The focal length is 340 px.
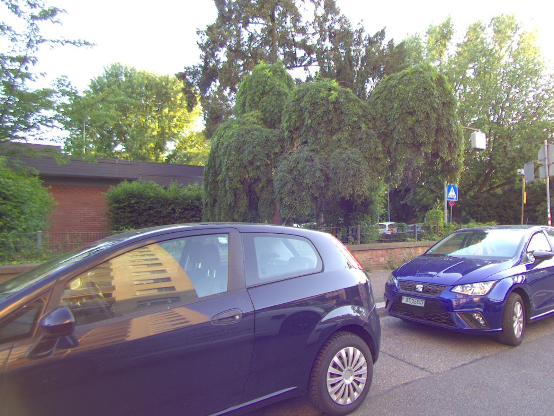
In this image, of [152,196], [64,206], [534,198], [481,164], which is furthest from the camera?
[481,164]

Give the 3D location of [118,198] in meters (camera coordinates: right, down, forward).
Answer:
(-5.99, -0.37, 13.35)

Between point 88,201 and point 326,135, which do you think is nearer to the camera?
point 326,135

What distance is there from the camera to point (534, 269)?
4.32 meters

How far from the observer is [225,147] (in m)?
10.1

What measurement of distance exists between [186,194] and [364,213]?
7.55 meters

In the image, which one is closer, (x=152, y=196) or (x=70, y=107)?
(x=70, y=107)

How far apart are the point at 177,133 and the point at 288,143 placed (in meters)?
38.6

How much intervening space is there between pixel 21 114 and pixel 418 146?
10739mm

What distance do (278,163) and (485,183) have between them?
102ft

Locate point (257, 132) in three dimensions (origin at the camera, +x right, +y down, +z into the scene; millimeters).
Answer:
(-574, -2099, 10017)

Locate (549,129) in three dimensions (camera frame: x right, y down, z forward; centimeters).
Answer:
(2062, -570, 2456)

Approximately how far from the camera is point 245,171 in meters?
9.96

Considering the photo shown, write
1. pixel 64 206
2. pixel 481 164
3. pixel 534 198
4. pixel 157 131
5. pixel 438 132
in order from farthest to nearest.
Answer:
1. pixel 157 131
2. pixel 481 164
3. pixel 534 198
4. pixel 64 206
5. pixel 438 132

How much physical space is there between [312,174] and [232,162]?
7.94ft

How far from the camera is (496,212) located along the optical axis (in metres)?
28.6

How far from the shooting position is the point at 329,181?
912 centimetres

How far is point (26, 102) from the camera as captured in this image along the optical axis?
8.94m

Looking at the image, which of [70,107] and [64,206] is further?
[64,206]

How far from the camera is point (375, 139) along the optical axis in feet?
30.6

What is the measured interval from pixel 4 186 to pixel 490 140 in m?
30.1

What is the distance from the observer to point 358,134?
9132mm

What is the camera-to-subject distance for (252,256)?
3830 mm
